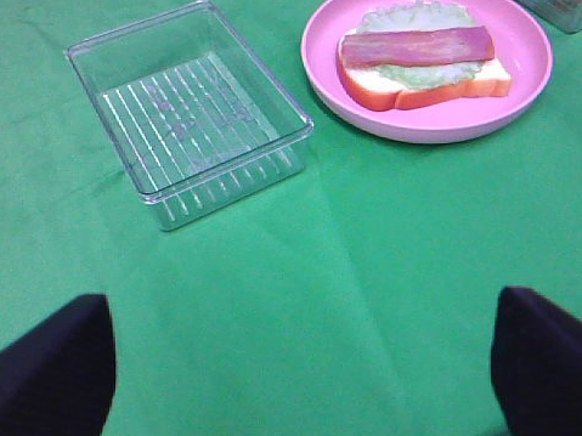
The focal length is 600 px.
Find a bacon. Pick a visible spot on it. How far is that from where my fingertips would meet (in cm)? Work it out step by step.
Where the fingertips would meet: at (300, 332), depth ≈ 12.1 cm
Bacon: at (453, 44), depth ≈ 51.2 cm
Ahead = object depth - fingertip depth = 51.2 - 12.1 = 39.1 cm
Right of the fingertips ≈ 13.0 cm
Down from the fingertips ≈ -14.3 cm
Straight-line distance = sqrt(ahead^2 + right^2 + down^2) = sqrt(39.1^2 + 13.0^2 + (-14.3)^2) = 43.6 cm
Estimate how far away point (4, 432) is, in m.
0.079
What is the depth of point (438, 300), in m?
0.393
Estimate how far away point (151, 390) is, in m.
0.360
